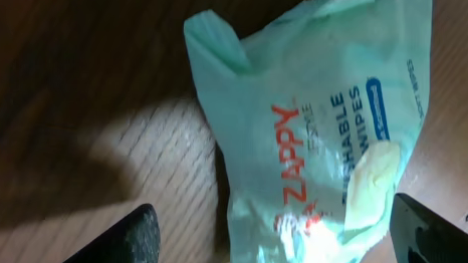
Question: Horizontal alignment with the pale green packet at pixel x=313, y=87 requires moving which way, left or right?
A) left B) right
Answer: B

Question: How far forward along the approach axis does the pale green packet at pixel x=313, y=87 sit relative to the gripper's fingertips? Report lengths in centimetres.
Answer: 0.6 centimetres

